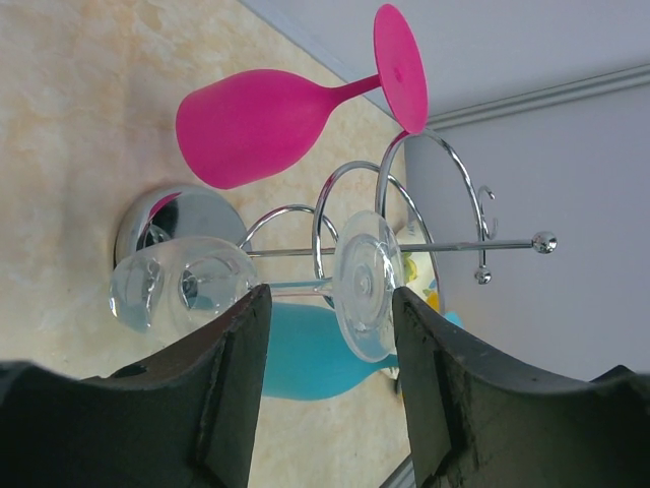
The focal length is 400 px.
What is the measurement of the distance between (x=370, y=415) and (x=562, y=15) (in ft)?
2.216

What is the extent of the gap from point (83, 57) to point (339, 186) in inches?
15.51

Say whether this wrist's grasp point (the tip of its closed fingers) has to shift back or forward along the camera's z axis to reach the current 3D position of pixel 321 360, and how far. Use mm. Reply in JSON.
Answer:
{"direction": "forward", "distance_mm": 141}

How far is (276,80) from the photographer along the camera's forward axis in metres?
0.260

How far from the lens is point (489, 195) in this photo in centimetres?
85.3

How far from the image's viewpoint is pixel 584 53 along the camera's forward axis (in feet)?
2.168

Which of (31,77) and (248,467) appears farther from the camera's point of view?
(31,77)

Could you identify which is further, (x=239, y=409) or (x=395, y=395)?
(x=395, y=395)

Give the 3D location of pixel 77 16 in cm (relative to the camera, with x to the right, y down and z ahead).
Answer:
(-19.8, -17.9, 30.8)

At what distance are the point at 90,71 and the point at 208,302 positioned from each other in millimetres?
228

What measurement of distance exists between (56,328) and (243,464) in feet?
0.806

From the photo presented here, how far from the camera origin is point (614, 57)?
2.231 feet

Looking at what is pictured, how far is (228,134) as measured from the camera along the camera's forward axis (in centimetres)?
27.1

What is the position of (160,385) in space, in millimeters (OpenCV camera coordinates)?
(-25, 21, 58)

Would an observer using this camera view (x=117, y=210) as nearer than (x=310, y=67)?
Yes

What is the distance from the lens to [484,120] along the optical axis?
863 millimetres

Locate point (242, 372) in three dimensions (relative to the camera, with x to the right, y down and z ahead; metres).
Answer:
(-0.023, 0.033, 0.103)

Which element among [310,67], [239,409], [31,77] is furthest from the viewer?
[310,67]

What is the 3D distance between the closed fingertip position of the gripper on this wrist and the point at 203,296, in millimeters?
105

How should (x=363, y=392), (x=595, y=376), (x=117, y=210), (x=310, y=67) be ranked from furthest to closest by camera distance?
(x=595, y=376)
(x=363, y=392)
(x=310, y=67)
(x=117, y=210)

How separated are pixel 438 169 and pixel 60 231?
79.3cm

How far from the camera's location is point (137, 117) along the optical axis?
0.346m

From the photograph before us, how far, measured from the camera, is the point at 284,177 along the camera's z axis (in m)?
0.519

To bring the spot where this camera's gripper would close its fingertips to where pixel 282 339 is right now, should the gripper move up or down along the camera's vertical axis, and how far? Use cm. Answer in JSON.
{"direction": "down", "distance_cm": 5.3}

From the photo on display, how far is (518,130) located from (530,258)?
0.269m

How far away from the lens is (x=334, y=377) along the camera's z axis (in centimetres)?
29.2

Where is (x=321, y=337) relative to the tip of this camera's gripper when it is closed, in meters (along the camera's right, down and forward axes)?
(-0.007, 0.050, 0.149)
